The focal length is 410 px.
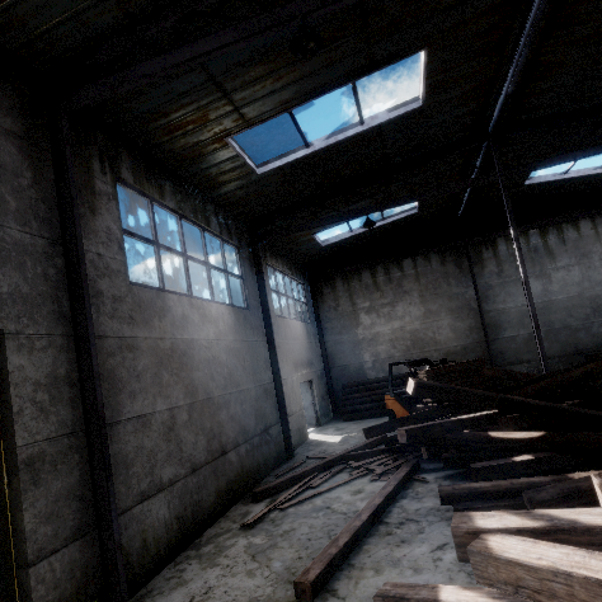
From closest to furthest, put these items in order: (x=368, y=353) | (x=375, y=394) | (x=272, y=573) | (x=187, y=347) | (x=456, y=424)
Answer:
(x=272, y=573) → (x=456, y=424) → (x=187, y=347) → (x=375, y=394) → (x=368, y=353)

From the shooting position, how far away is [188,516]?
733cm

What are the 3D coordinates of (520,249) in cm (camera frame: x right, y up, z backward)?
(628, 144, -1168)

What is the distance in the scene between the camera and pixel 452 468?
894 cm

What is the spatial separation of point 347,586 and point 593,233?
1976 cm

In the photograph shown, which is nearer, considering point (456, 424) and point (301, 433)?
point (456, 424)

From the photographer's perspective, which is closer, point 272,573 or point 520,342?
point 272,573

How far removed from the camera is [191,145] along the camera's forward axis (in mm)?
9117

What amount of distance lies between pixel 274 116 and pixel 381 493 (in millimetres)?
7962

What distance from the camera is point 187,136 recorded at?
8792 mm

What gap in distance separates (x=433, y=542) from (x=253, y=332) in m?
7.99

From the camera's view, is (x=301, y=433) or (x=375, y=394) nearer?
(x=301, y=433)

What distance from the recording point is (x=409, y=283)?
67.1 feet

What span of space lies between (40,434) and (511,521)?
5.15 meters

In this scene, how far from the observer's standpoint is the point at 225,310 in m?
10.9

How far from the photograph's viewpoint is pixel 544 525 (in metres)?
2.38

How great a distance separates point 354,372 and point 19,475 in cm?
1727

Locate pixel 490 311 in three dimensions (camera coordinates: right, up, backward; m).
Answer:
(9.06, -0.56, -19.29)

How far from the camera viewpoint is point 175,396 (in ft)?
25.6

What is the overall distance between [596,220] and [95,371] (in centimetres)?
2128

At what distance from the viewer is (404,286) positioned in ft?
67.2

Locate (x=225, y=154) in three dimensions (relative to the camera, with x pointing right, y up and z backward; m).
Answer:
(-1.77, 3.41, -9.79)

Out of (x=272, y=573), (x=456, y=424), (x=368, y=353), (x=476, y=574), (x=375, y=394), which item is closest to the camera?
(x=476, y=574)
